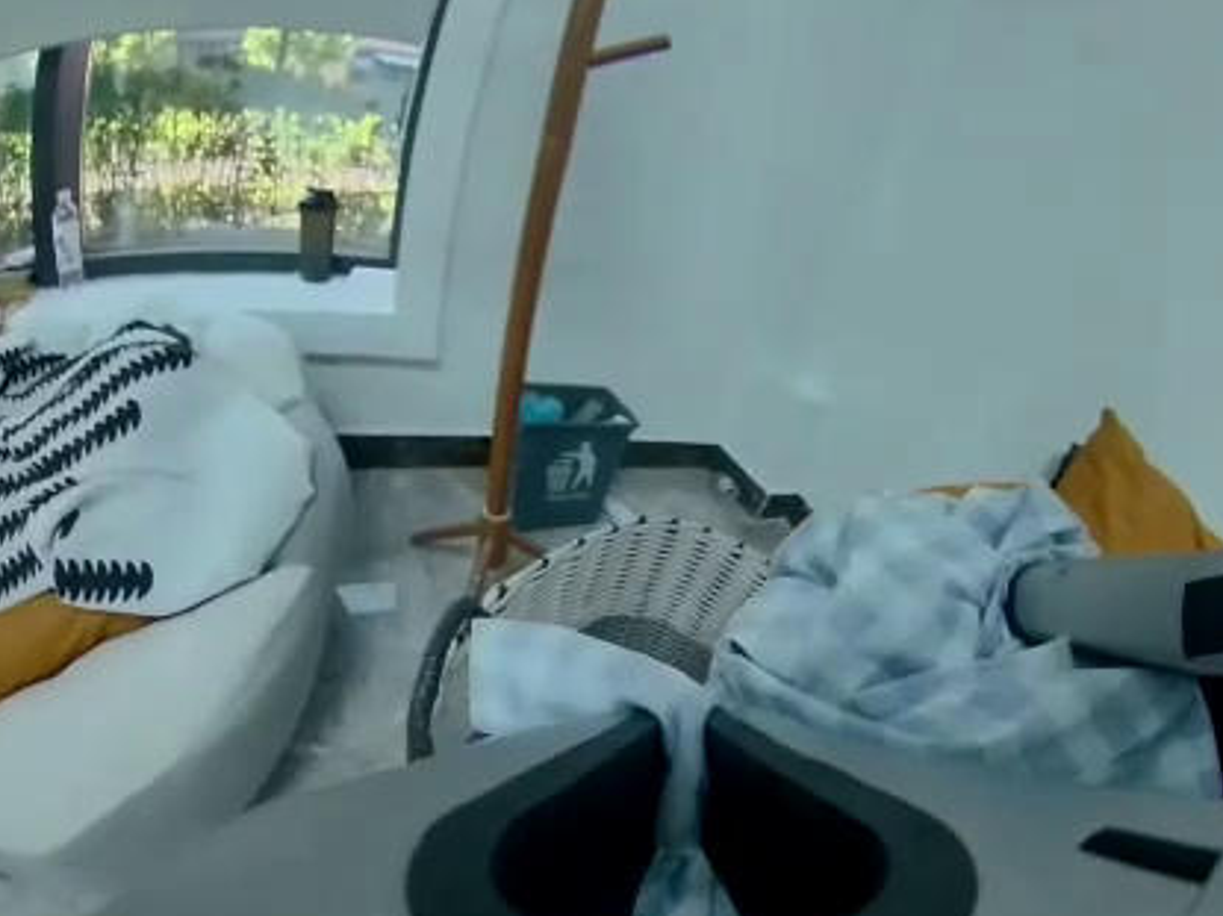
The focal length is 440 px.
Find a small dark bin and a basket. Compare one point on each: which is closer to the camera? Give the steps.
Small dark bin: pixel (567, 460), depth ≈ 86.4 cm
Basket: pixel (658, 590), depth ≈ 50.5 cm
Comparison: 50.5 < 86.4
Closer to the camera: basket
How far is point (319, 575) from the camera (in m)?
0.442
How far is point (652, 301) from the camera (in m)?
0.980
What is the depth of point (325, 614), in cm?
46.3
